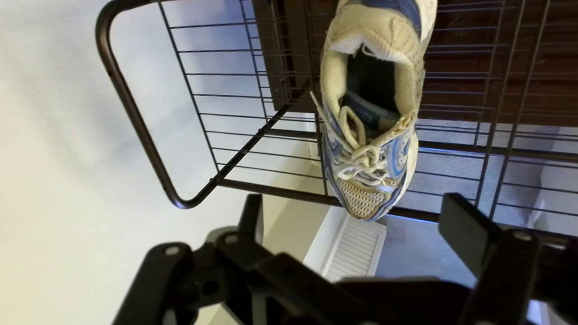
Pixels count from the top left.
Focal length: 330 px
From the surface at (92, 253) to the surface at (366, 104) it is 73.0 centimetres.
In this photo, of the surface at (366, 16) and the surface at (291, 257), the one closer to the camera is the surface at (291, 257).
Seen from the camera, the surface at (342, 248) lies at a depth of 154.8 centimetres.
The depth of the surface at (92, 253) is 74.5 centimetres.
